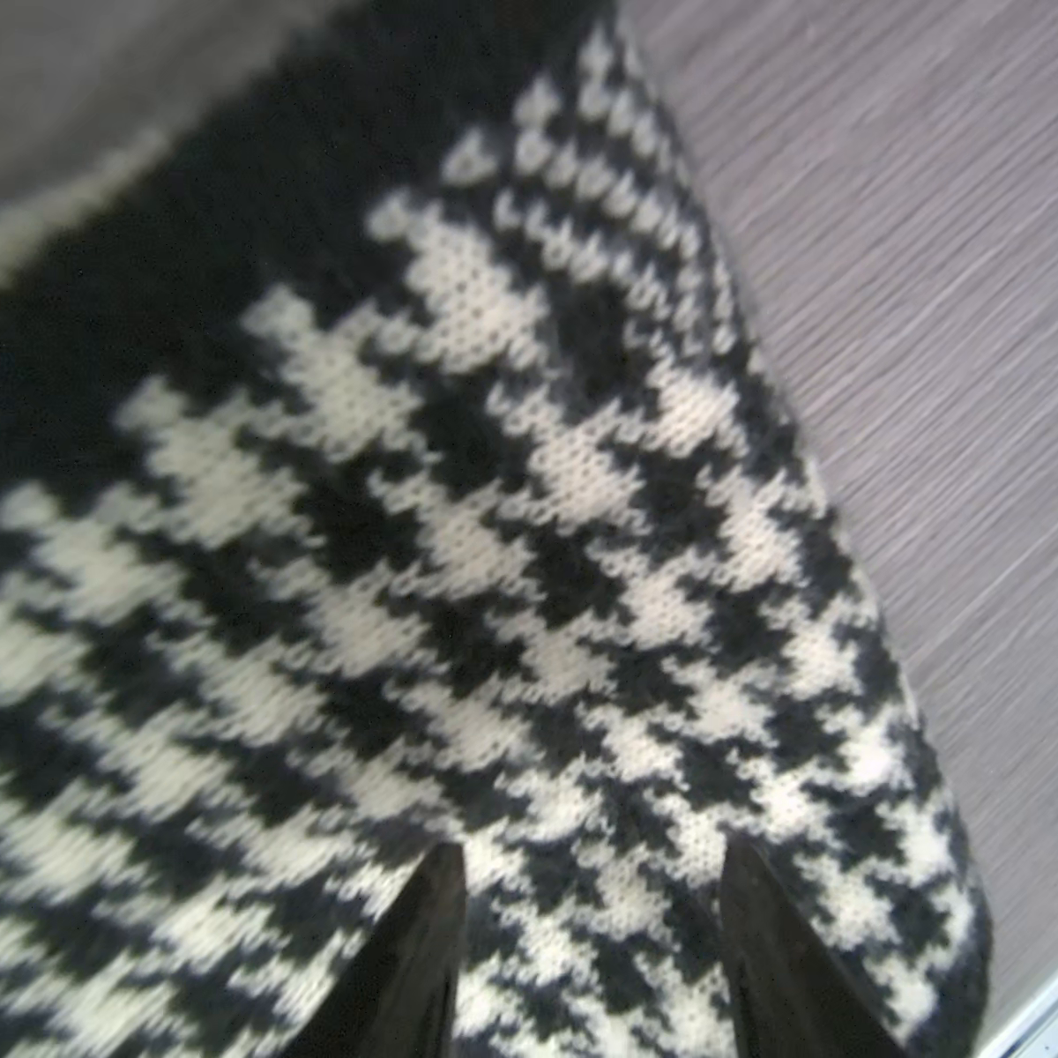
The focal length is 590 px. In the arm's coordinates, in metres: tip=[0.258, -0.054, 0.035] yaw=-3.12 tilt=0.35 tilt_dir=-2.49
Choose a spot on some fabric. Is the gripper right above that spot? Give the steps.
Fabric: at (321, 545)
Going straight down, the gripper lands at: (584, 771)
Error right in the picture ≈ -0.042 m
Error up in the picture ≈ 0.048 m
Picture right, in the arm's axes = (cos(yaw), sin(yaw)) = (cos(-3.12), sin(-3.12)) = (-1.000, -0.022)
Picture up, in the arm's axes = (-sin(yaw), cos(yaw)) = (0.022, -1.000)
Move = error right * picture right + error up * picture up = -0.042 * (-1.000, -0.022) + 0.048 * (0.022, -1.000) = (0.043, -0.047) m
New position = tip + move = (0.258, -0.054) + (0.043, -0.047) = (0.301, -0.101) m
Length of the move = sqrt(0.043^2 + (-0.047)^2) = 0.064 m
Lined up (within 0.02 m)? 0.064 >= 0.02, so no
